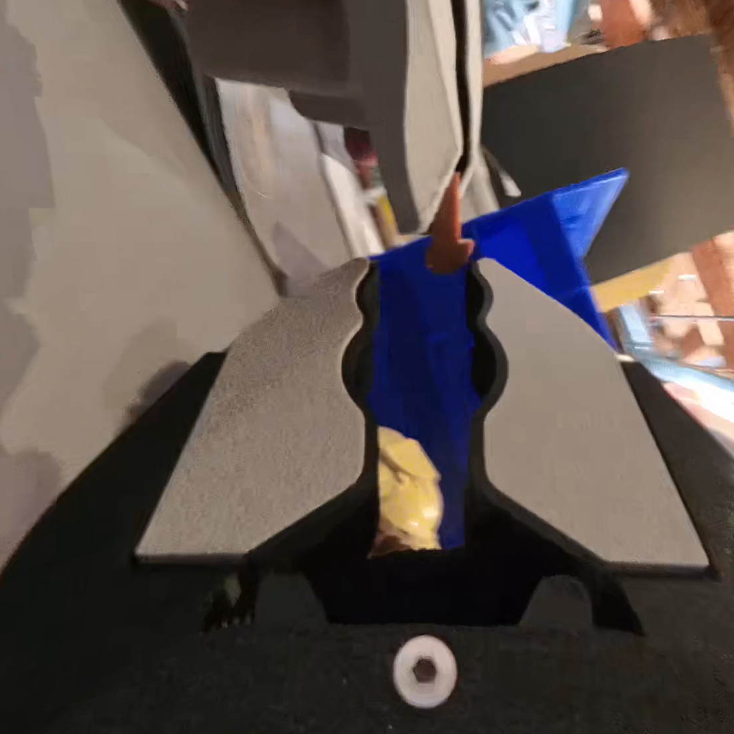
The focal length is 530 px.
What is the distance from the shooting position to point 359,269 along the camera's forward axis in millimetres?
118

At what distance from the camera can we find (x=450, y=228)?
0.407 ft

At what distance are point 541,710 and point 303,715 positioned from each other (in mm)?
21

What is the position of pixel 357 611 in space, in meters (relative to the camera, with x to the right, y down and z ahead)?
(-0.001, 0.069, 0.168)

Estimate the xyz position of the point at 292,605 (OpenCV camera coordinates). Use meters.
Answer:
(-0.007, 0.025, 0.063)

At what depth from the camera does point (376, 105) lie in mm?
101

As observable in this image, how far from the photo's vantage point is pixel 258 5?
10.8 centimetres

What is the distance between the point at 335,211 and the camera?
54.7 centimetres

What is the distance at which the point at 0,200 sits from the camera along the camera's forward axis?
159mm

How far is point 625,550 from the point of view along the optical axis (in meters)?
0.07

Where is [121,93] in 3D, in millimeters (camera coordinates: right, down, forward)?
(-105, -121, 231)

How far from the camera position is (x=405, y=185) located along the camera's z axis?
0.360ft

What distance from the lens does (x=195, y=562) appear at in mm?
68
